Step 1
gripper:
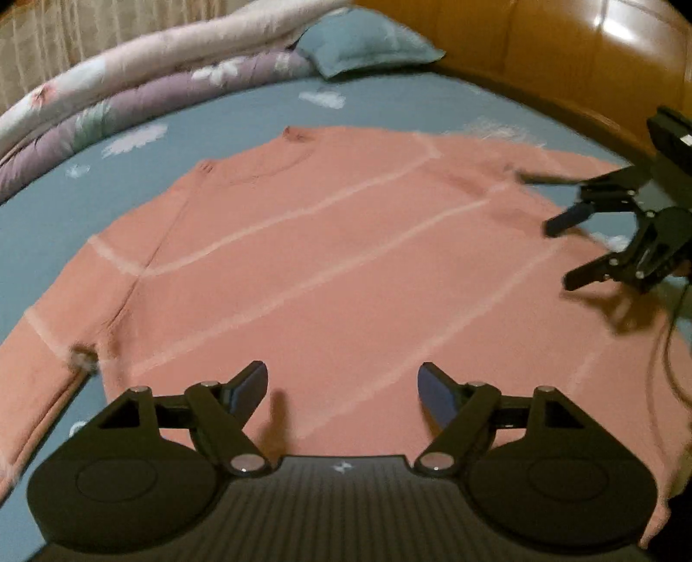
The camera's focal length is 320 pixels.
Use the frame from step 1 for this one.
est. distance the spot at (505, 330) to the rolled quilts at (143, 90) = 0.833 m
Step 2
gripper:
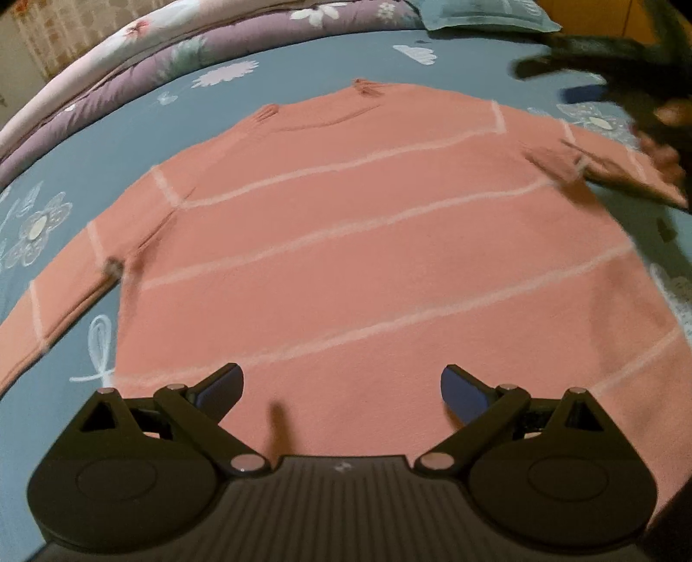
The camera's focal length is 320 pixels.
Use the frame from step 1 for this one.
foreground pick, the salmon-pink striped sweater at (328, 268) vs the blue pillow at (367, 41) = the salmon-pink striped sweater
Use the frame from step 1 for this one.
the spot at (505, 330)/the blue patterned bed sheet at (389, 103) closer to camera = the spot at (505, 330)
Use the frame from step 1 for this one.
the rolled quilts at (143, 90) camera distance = 0.536 m
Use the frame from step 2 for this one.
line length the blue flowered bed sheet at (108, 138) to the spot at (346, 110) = 0.493 m
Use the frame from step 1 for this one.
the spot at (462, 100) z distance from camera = 0.643 m
